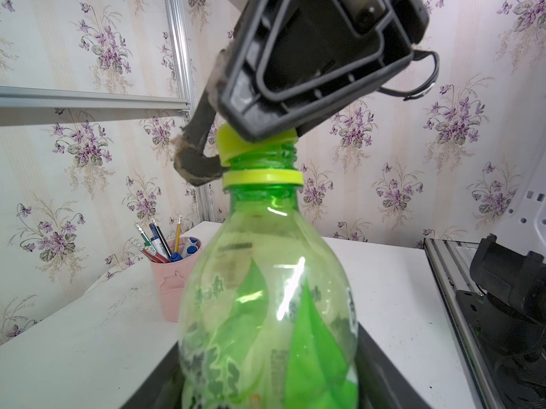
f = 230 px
Q: How far away does the pink pen cup at (174, 276) sit from the point where this was shot? (Unit: cm)
A: 38.9 cm
Q: Which is closest to the camera between point (538, 169) and point (89, 49)?
A: point (538, 169)
Q: distance from camera to point (312, 186)? (Unit: cm)
A: 72.8 cm
Q: Say which is nearer to the lens: point (486, 393) or point (314, 196).
A: point (486, 393)
